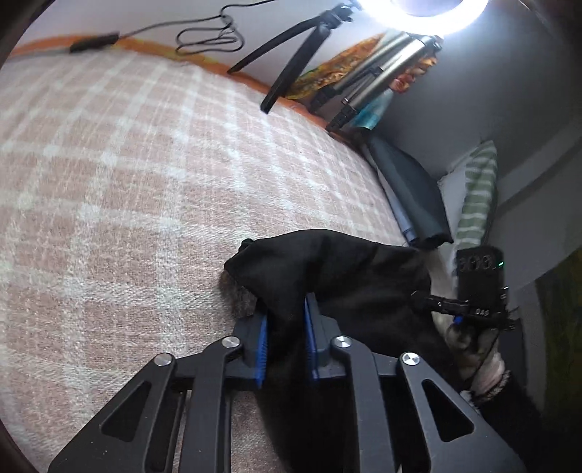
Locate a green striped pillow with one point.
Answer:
[477, 192]

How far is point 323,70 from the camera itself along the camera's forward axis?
31.6 centimetres

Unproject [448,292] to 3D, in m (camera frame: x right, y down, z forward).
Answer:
(0.440, 0.139, 0.473)

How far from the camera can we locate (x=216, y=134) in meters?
0.175

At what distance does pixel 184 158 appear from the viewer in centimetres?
14.1

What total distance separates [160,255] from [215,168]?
3.26 inches

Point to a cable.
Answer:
(207, 35)

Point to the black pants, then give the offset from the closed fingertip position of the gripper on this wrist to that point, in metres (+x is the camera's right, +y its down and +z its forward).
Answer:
[327,269], offset (0.027, -0.017, 0.007)

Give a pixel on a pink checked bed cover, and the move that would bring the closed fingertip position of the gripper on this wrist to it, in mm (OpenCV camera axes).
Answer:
(127, 181), offset (-95, -71, -26)

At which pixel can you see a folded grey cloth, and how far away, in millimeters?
[411,196], 352 millimeters

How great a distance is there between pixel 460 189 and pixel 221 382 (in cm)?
84.9

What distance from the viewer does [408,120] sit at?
1.481 ft

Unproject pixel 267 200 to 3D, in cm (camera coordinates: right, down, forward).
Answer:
(-1.5, -3.3, 17.7)

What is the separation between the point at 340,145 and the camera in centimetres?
38.2

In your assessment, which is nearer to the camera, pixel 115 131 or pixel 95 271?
pixel 95 271

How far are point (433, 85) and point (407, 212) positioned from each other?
351mm

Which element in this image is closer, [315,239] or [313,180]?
[315,239]

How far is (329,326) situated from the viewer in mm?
94

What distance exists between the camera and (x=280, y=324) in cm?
10.5

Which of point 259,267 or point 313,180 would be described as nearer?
point 259,267

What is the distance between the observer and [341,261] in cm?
14.6
